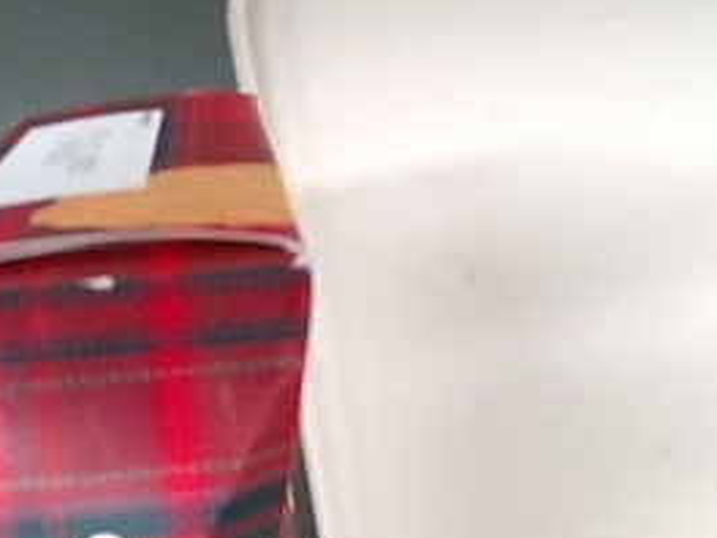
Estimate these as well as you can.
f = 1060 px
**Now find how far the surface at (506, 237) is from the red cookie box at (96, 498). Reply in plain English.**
Close to 301mm.

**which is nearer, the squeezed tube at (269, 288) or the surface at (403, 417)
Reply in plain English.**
I can't spot any squeezed tube.

